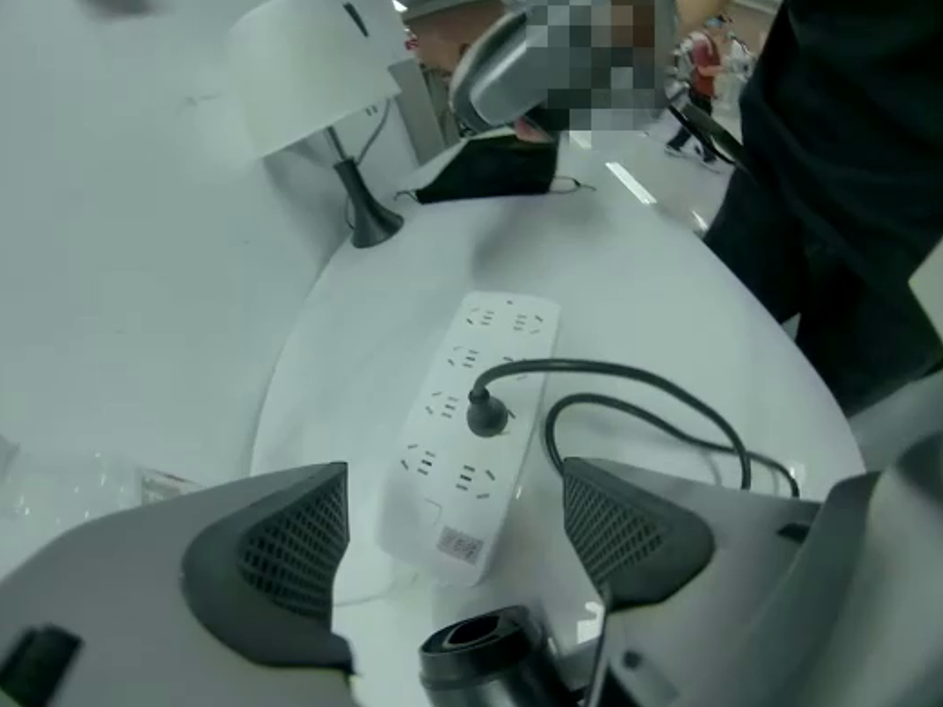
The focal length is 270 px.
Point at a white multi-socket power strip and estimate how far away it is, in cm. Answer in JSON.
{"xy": [465, 343], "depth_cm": 22.8}
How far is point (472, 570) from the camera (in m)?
0.136
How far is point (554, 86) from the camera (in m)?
0.101
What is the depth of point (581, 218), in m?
0.337
